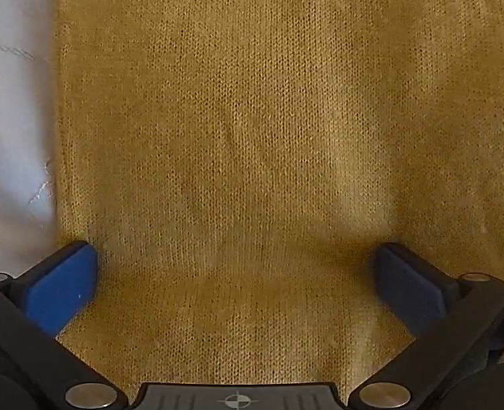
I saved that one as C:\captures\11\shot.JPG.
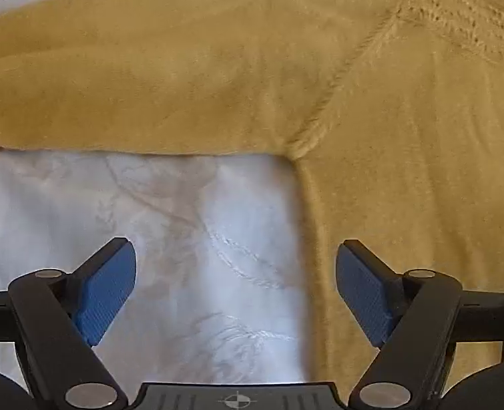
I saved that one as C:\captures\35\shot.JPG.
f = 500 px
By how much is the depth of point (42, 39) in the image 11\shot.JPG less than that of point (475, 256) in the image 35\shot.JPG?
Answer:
9.9 cm.
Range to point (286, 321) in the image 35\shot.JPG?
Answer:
23.4 cm.
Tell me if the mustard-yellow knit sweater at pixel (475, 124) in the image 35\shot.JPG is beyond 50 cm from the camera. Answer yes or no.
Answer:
No.
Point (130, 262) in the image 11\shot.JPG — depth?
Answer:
14.0 cm.
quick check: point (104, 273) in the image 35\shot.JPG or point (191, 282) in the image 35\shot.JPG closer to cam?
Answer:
Point (104, 273) in the image 35\shot.JPG.
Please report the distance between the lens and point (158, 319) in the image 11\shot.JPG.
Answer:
13.8 cm.
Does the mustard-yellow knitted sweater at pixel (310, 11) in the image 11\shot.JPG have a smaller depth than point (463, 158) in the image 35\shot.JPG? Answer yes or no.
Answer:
Yes.
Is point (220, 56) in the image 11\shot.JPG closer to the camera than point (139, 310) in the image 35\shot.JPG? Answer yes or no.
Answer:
Yes.
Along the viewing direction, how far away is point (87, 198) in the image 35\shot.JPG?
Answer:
25.3 cm.
